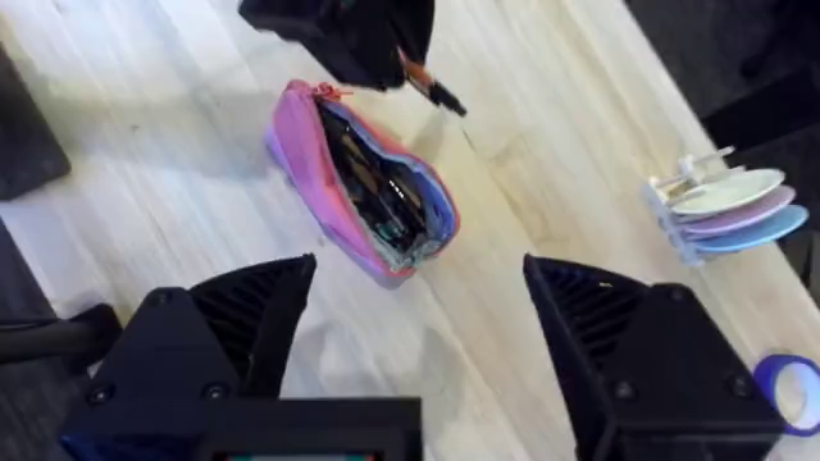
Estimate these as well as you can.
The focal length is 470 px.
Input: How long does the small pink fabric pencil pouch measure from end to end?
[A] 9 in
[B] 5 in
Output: A
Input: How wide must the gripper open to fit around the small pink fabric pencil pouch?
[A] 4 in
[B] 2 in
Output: A
